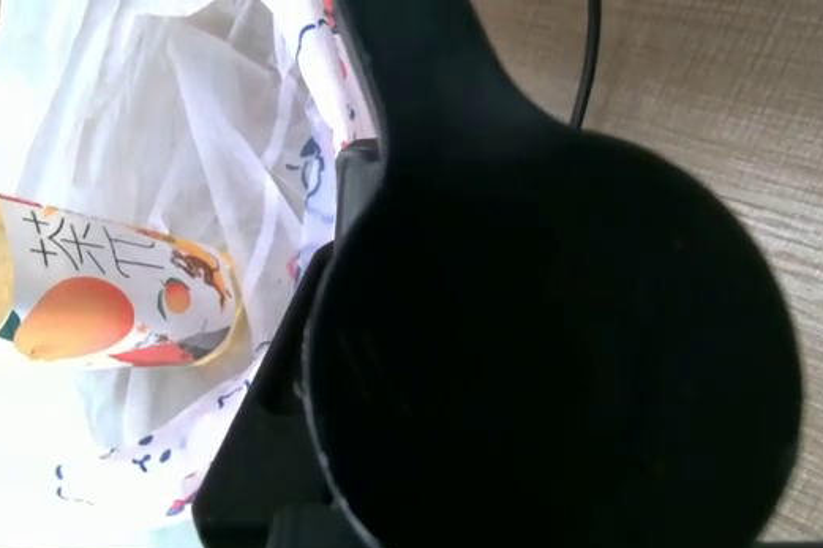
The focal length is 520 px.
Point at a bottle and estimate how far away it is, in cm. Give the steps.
Position in the image: (108, 294)
Edge pixels: (62, 210), (62, 360)
Span in pixels = 360 - 210 = 150 px
True span ≈ 6.1 cm
Distance from the camera = focal length · true span / span in pixels = 520 · 6.1 / 150 = 21.1 cm
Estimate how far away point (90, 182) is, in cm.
30.9
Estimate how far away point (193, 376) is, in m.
0.28
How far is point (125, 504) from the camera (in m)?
0.21
